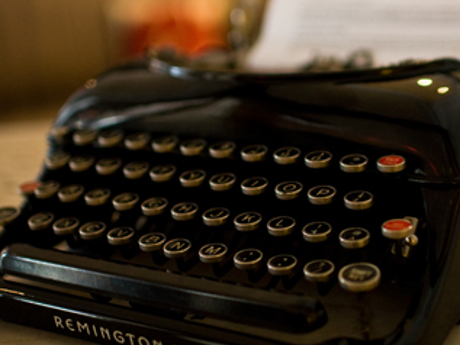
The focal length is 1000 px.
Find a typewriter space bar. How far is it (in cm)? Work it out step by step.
Pixel: (163, 290)
Edges: (0, 258), (322, 319)
Size in the image = √((322 - 0)² + (319 - 258)²) = 328 px
Actual size ≈ 15.3 cm
Depth = focal length · actual size / size in the image = 1000 · 15.3 / 328 = 46.6 cm
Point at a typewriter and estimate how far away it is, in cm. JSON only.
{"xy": [277, 216], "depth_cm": 50.5}
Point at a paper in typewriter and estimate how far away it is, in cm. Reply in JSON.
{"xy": [421, 21], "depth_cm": 64.6}
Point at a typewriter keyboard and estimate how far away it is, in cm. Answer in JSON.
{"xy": [215, 225], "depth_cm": 50.2}
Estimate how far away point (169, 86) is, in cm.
57.3
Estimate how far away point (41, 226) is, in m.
0.529
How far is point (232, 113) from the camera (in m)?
0.540
